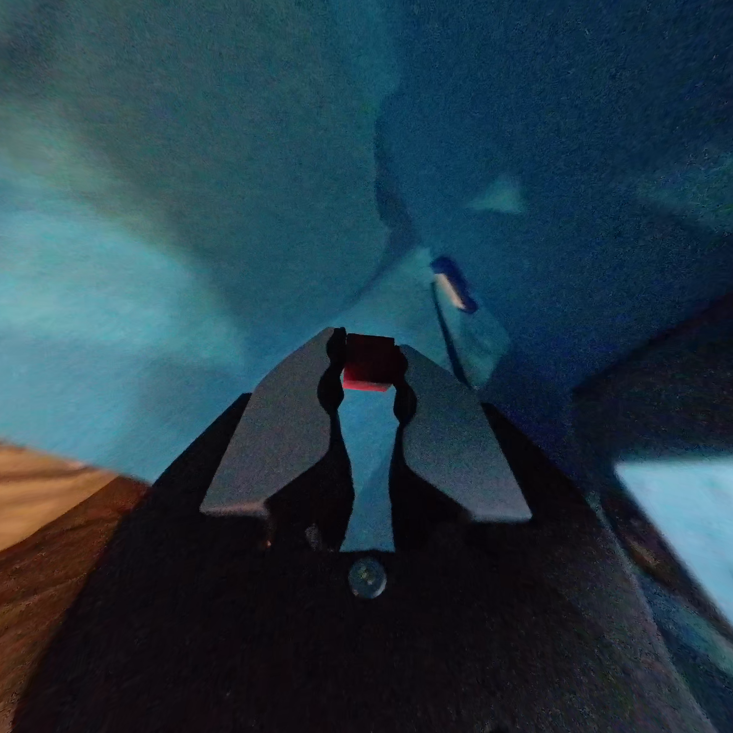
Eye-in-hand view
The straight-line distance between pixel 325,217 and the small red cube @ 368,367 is 90 millimetres.
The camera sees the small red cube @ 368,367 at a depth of 125 millimetres.
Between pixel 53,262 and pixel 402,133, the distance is 162 millimetres.
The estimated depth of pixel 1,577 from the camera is 269 millimetres.
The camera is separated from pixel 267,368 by 208 millimetres.
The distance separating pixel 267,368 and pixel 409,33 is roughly 174 millimetres.
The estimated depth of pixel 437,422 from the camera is 85 millimetres.
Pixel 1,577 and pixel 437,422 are 422 millimetres apart.
